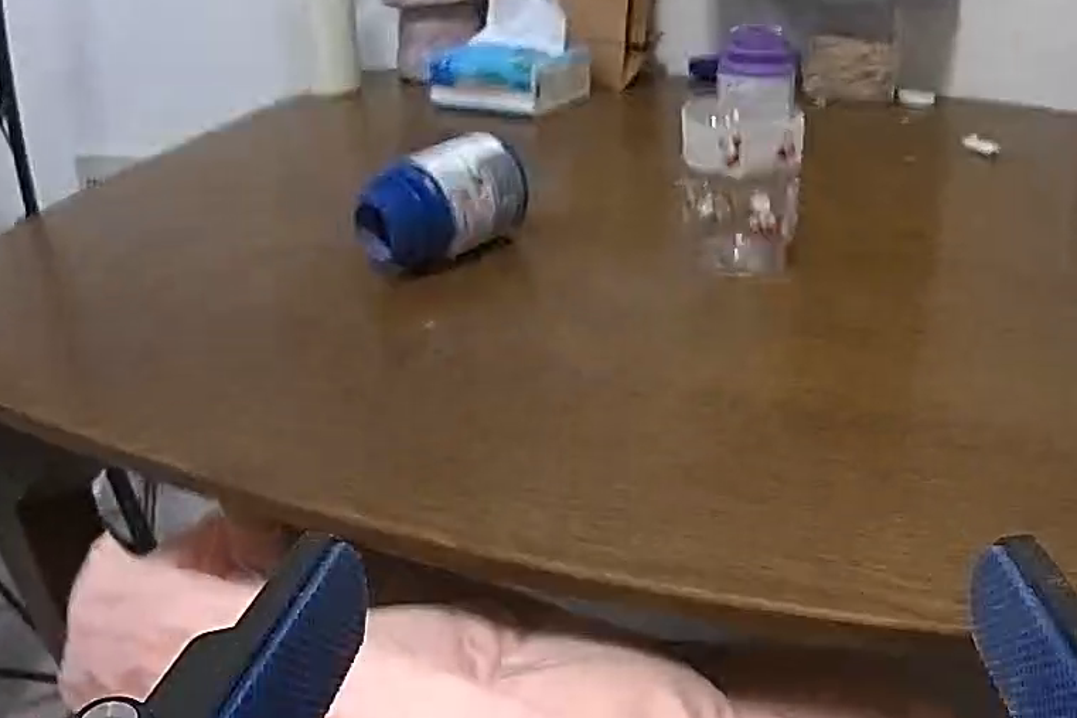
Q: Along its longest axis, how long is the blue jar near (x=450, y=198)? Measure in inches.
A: 4.3 in
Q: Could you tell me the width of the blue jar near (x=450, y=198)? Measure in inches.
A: 2.5 in
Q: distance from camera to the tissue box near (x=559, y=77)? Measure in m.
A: 0.829 m
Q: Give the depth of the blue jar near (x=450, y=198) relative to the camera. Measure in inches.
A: 18.9 in
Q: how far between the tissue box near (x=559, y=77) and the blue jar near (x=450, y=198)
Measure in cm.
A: 38.5 cm
